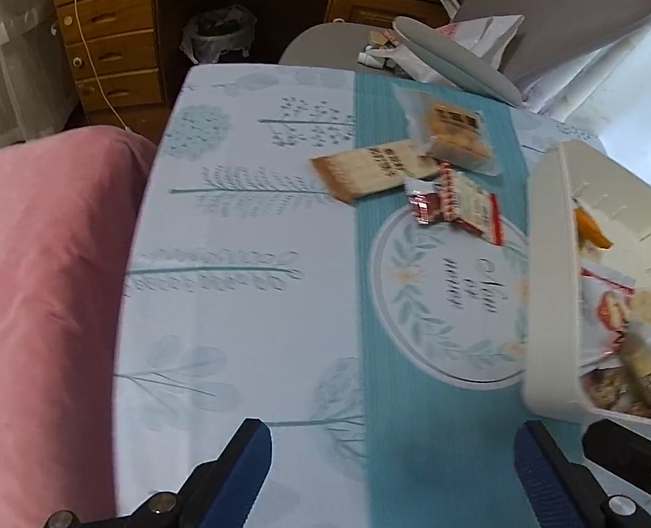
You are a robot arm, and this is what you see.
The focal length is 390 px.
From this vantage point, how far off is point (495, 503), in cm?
26.8 centimetres.

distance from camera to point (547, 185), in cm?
37.0 centimetres.

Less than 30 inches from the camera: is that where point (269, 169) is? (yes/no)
Yes.

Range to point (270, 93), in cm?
44.3 centimetres.

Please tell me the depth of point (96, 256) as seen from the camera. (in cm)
51.1 centimetres.

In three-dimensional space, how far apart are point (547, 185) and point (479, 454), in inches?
11.5 inches.

